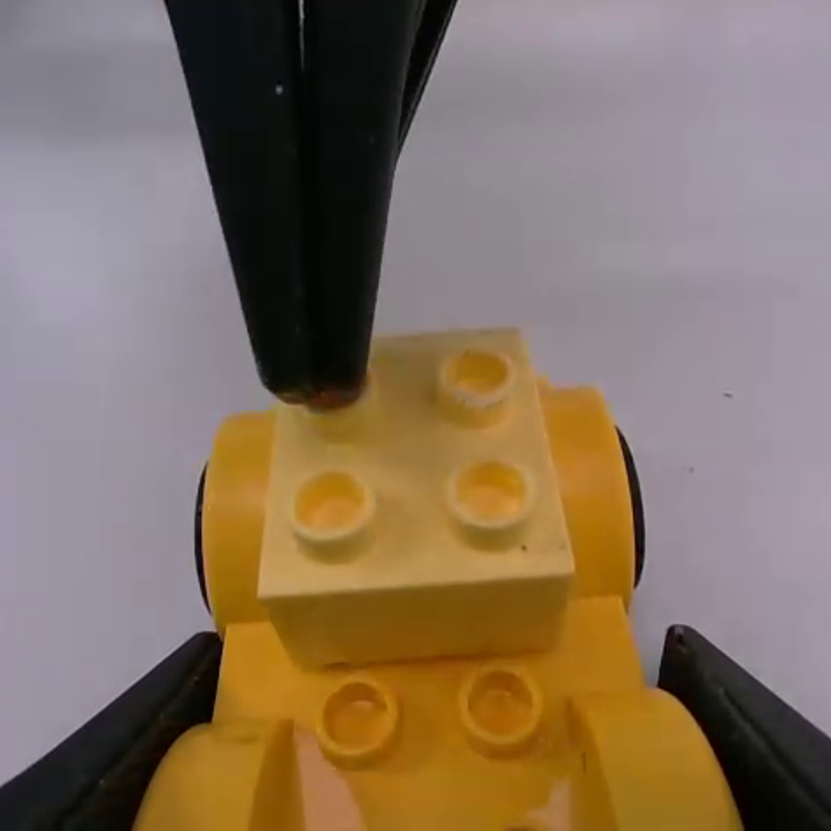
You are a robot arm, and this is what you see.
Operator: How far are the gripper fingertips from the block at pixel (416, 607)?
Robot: around 25 mm
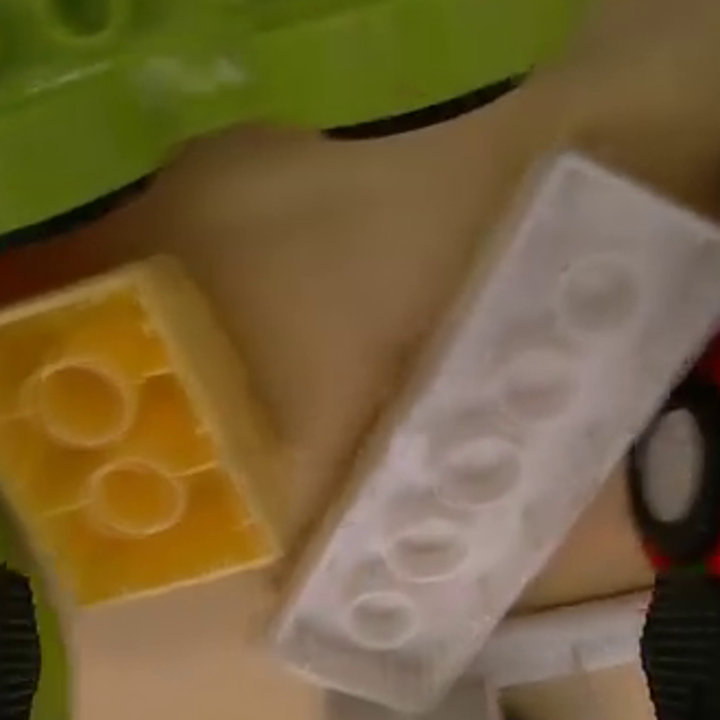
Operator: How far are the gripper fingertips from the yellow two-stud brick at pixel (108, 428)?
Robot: around 42 mm
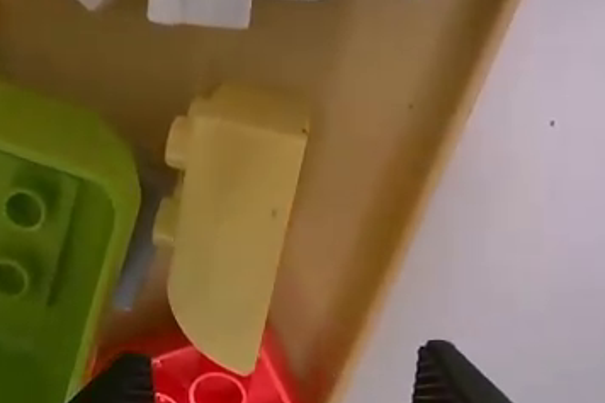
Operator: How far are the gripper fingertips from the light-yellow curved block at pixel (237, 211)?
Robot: around 32 mm
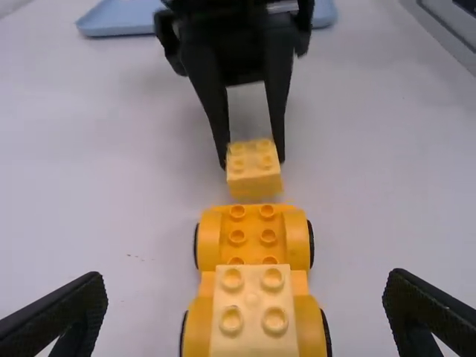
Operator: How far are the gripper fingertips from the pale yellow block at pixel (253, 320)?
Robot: around 21 mm
